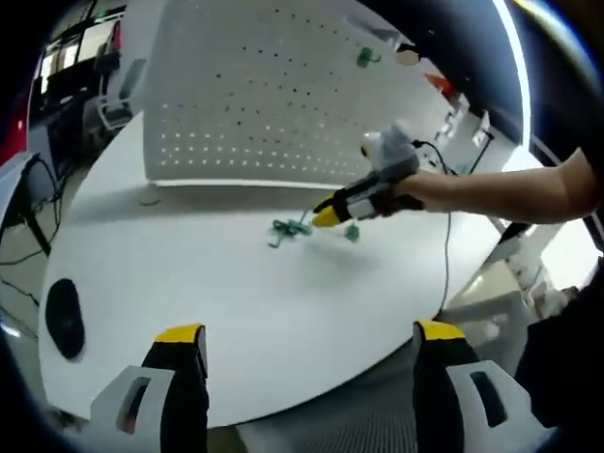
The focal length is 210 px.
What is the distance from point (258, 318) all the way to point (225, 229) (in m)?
0.147

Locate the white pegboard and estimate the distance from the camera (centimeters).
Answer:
(256, 90), 26.7 centimeters

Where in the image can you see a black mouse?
(64, 317)

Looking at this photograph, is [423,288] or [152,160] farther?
[423,288]

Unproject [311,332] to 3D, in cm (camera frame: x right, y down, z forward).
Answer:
(1.1, 13.1, 23.0)

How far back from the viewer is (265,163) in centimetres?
38.2

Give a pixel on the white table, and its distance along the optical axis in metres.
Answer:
[237,293], 0.237 metres

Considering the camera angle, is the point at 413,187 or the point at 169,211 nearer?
the point at 413,187

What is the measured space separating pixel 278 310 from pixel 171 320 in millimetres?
133

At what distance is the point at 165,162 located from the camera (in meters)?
0.289

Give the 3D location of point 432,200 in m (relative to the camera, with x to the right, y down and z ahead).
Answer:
(0.182, -0.037, 0.244)

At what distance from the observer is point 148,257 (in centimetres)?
21.8

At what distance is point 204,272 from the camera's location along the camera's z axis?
0.239m

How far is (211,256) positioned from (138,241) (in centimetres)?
11.7

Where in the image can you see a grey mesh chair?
(323, 433)

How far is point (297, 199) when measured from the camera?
421 mm

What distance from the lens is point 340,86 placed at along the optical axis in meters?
0.308

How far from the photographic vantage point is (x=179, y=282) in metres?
0.215

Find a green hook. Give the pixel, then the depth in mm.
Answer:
[364, 58], 271 mm

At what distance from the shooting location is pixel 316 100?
1.046 ft

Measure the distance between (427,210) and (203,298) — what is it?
33.7 cm

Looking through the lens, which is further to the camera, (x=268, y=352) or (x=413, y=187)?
(x=413, y=187)
